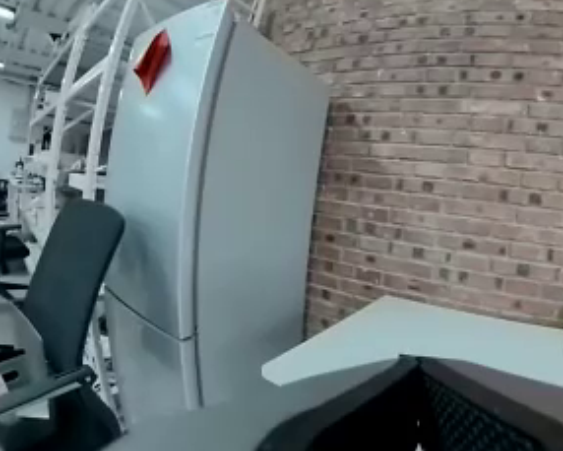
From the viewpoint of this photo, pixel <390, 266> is 99.1 cm away.
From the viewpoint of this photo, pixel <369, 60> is 103.6 cm away.
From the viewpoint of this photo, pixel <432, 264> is 88.8 cm away.
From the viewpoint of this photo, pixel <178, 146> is 73.6 cm away.
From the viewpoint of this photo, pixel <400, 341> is 64.0 cm away.
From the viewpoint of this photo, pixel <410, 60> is 92.1 cm away.
